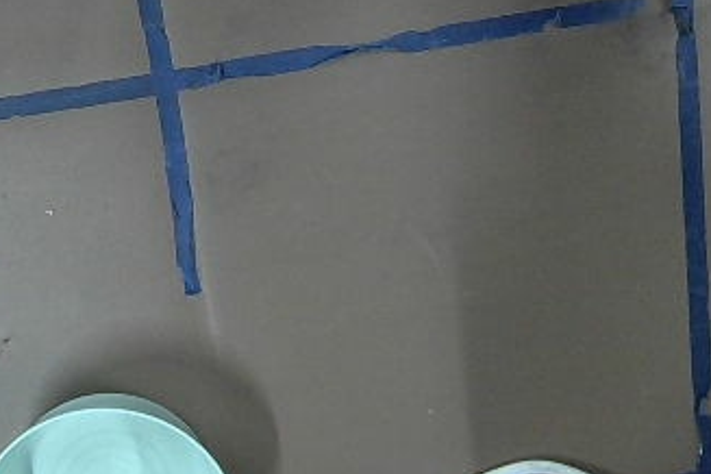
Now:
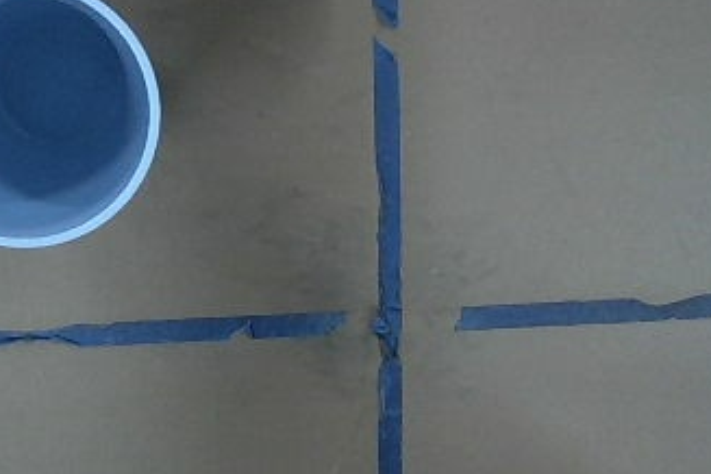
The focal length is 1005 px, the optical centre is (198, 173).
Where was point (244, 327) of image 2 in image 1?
[555, 18]
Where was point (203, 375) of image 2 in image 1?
[520, 67]
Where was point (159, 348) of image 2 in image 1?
[480, 46]
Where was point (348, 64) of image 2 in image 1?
out of view
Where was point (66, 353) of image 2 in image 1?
[397, 60]
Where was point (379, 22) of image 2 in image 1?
out of view
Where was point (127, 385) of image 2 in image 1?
[452, 84]
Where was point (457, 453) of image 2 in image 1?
out of view
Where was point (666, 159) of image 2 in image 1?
out of view
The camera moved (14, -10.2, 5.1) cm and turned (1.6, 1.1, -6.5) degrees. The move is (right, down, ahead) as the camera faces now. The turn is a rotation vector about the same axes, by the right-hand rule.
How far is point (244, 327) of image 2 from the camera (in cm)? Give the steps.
Match in image 1: (555, 18)
Lens distortion: small
Corrected for the turn = (555, 18) rotated by (-1.6, -1.1, 6.5) degrees = (546, 87)
Parallax in x = 546 - 244 = 302 px
Pixels from centre = 546 - 198 = 348 px
Depth = (focal length × move right - pixels from centre × move ahead) / parallax = (1005 × 14 - 348 × 5.1) / 302 = (14070 - 1774.8) / 302 = 12295.2 / 302 = 40.7 cm
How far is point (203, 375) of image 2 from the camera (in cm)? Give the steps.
Match in image 1: (520, 67)
Lens distortion: small
Corrected for the turn = (520, 67) rotated by (-1.6, -1.1, 6.5) degrees = (506, 131)
Parallax in x = 506 - 203 = 303 px
Pixels from centre = 506 - 198 = 308 px
Depth = (focal length × move right - pixels from centre × move ahead) / parallax = (1005 × 14 - 308 × 5.1) / 303 = (14070 - 1570.8) / 303 = 12499.2 / 303 = 41.3 cm
